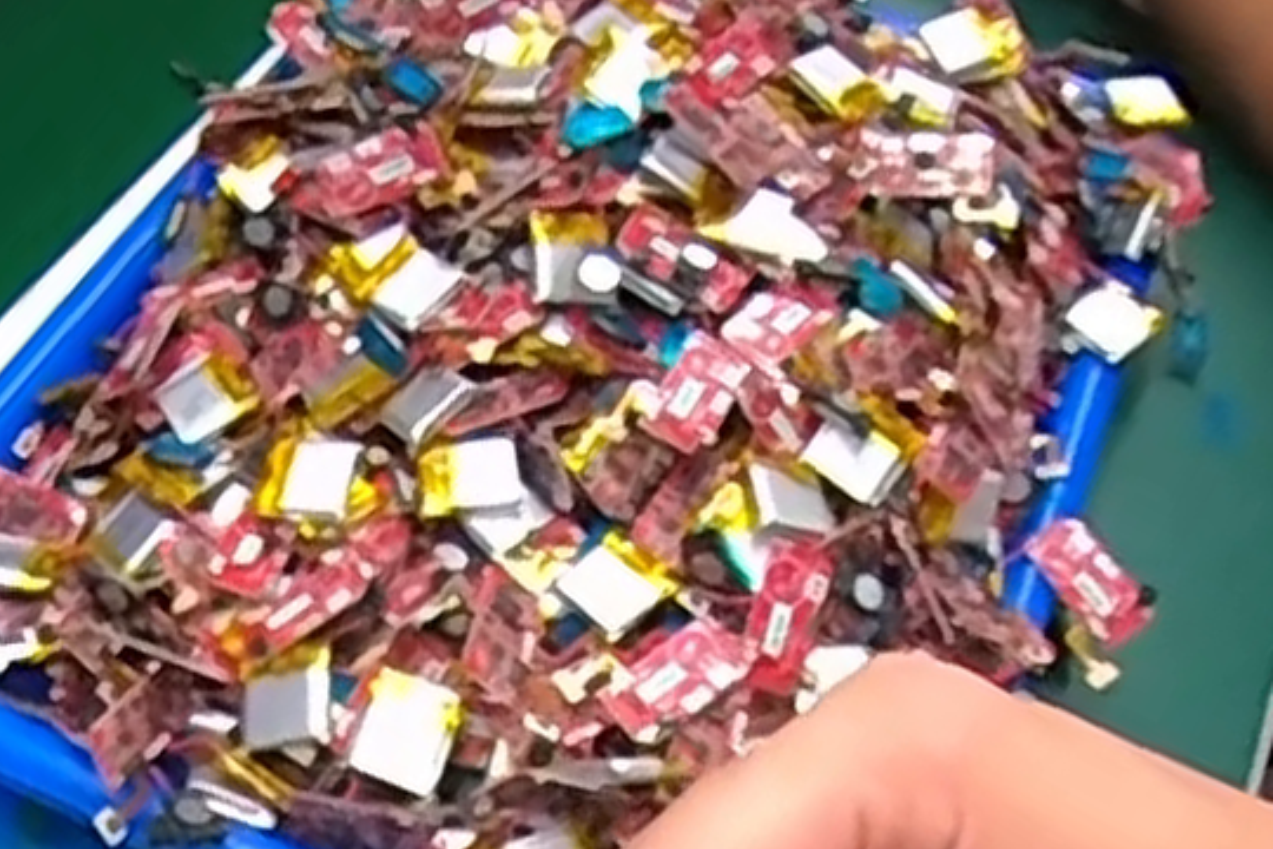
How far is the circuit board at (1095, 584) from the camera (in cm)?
39.3
